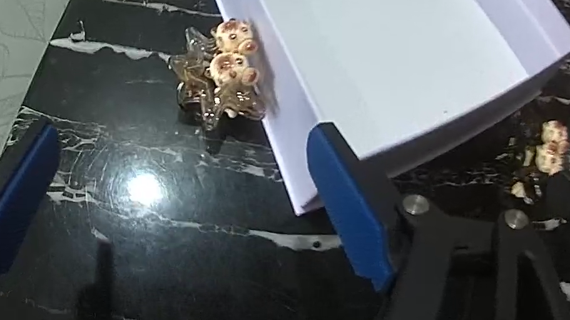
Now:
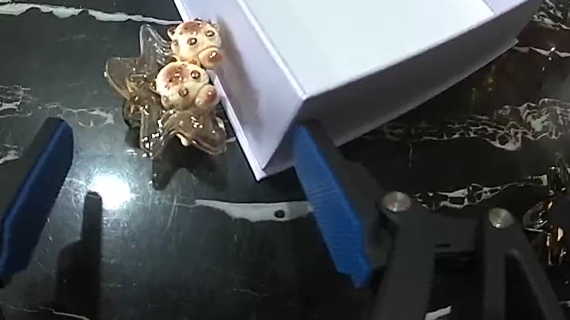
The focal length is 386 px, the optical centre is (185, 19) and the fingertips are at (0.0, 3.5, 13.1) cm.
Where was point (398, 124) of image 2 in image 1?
[423, 170]
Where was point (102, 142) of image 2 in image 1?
[166, 176]
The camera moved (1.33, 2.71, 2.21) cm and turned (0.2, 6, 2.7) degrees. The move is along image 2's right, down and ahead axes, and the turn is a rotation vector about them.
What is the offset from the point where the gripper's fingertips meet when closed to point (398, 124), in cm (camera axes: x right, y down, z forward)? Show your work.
In image 1: (423, 170)
Lens distortion: too large to triangulate
Depth by eye: about 16.1 cm
Right of the camera: about 10.3 cm
Down from the camera: about 5.1 cm
From the fingertips = (right, down, depth) - fingertips = (10.3, 5.1, 16.1) - (0.0, 3.5, 13.1) = (10.3, 1.6, 3.0) cm
Between the fingers? no
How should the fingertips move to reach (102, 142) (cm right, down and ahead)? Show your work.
In image 1: (166, 176)
Lens distortion: too large to triangulate
Depth by eye: about 15.3 cm
Right of the camera: about -3.5 cm
Down from the camera: about 5.2 cm
From the fingertips = (right, down, depth) - fingertips = (-3.5, 5.2, 15.3) - (0.0, 3.5, 13.1) = (-3.5, 1.7, 2.2) cm
Between the fingers? no
